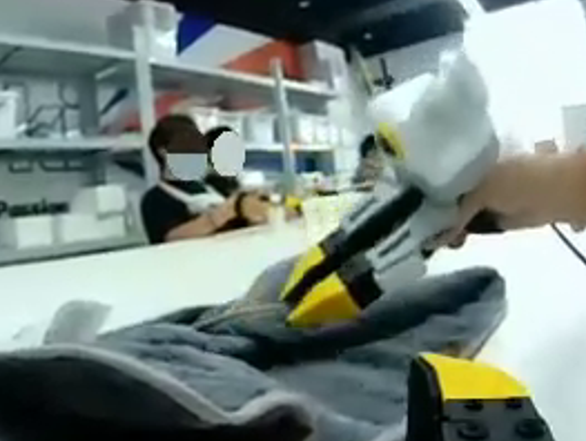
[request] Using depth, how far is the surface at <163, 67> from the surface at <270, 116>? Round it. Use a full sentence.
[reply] The straight-line distance between the surface at <163, 67> and the surface at <270, 116> is 115 centimeters.
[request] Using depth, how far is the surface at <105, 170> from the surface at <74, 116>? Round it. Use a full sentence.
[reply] The straight-line distance between the surface at <105, 170> and the surface at <74, 116> is 44 centimeters.
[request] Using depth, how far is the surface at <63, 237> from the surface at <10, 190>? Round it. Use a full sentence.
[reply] The straight-line distance between the surface at <63, 237> and the surface at <10, 190> is 62 centimeters.
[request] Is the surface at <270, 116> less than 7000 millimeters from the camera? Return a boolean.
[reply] True
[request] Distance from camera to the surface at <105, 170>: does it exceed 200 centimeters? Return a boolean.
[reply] True
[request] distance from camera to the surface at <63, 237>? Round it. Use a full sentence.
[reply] From where the picture was taken, the surface at <63, 237> is about 232 centimeters away.
